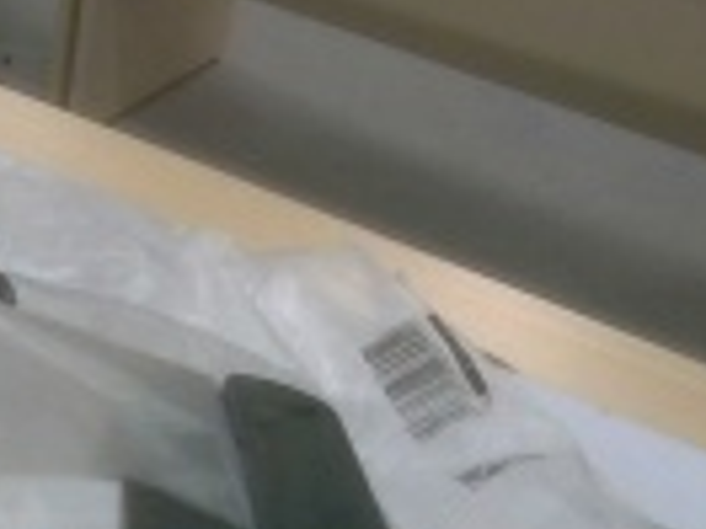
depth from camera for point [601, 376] 49cm or so.
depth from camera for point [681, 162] 262cm or so.
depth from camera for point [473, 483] 33cm or so.
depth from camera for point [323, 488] 9cm or so.
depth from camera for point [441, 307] 50cm or so.
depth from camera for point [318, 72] 255cm or so.
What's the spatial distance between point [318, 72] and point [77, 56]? 71cm or so.
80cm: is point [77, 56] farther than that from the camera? yes
